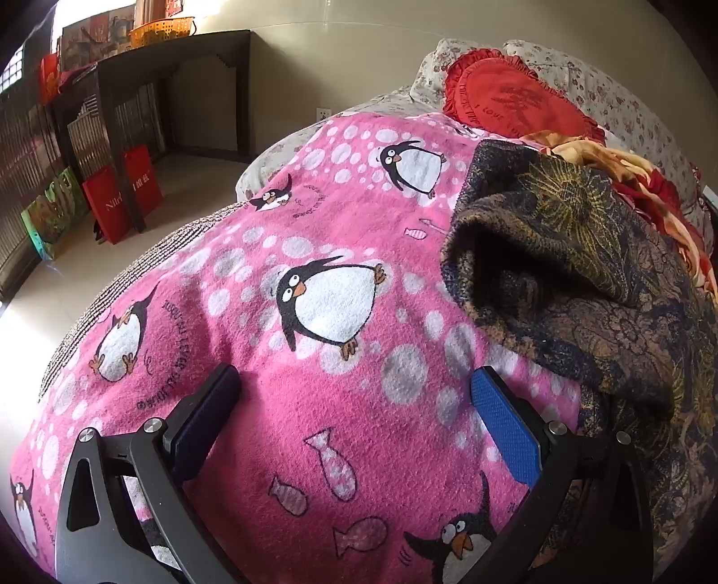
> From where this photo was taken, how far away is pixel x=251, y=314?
0.114m
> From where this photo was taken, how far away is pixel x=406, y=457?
0.080m
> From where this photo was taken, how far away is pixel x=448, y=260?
0.099m
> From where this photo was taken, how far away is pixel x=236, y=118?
1.212m
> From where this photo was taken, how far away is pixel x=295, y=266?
0.132m
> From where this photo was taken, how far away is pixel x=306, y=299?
0.116m
